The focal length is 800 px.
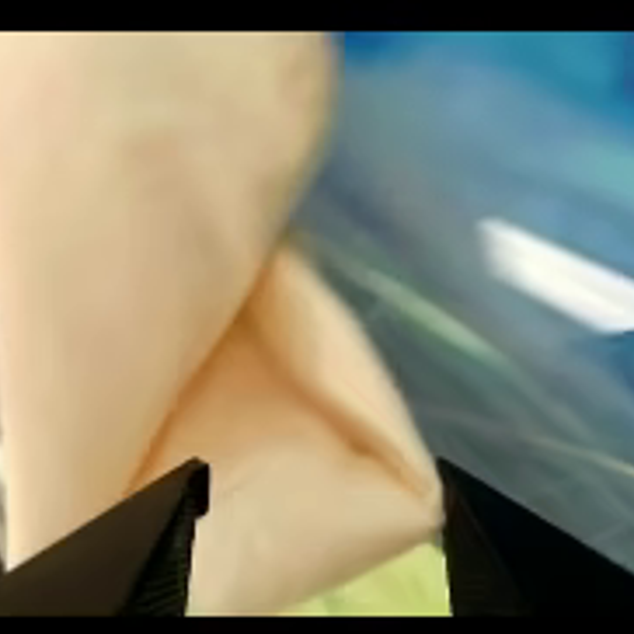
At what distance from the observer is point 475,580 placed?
0.441 ft

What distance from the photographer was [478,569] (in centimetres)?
13.3

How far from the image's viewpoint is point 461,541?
0.141 meters

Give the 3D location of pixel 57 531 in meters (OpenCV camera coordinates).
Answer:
(-0.065, 0.054, 0.196)

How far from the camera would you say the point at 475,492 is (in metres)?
0.145

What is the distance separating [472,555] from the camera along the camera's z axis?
136 millimetres

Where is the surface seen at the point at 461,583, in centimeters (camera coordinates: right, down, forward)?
(2.6, 4.8, 14.2)

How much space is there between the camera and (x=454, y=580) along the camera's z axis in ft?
0.484

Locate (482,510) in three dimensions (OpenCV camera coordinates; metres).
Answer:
(0.029, 0.033, 0.137)

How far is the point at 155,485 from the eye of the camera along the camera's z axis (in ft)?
0.476

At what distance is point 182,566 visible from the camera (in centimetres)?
14.5

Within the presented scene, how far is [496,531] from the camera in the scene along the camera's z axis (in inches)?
5.04
